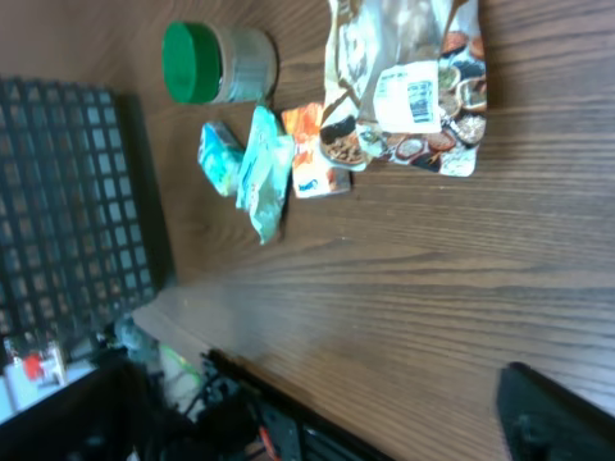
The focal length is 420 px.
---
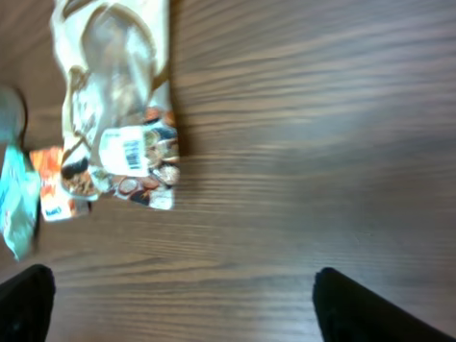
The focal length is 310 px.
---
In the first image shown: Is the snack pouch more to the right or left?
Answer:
right
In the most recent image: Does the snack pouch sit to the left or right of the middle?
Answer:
left
